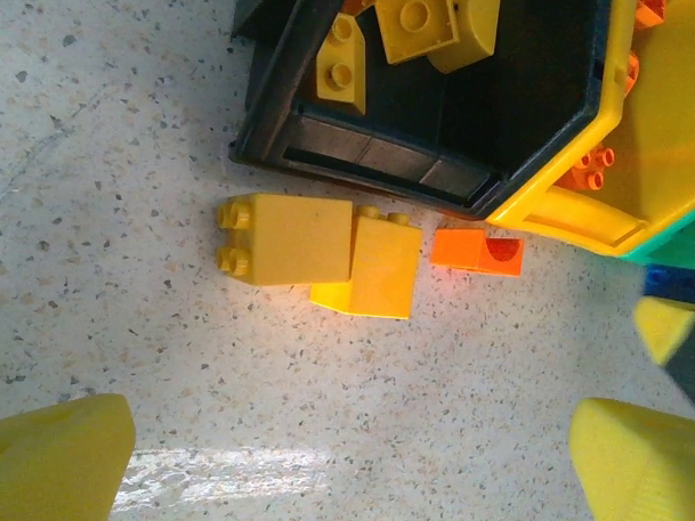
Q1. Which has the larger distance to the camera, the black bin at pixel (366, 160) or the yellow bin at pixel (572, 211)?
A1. the yellow bin

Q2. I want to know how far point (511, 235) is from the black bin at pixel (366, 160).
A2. around 13.7 centimetres

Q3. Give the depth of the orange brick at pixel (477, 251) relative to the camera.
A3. around 20.6 centimetres

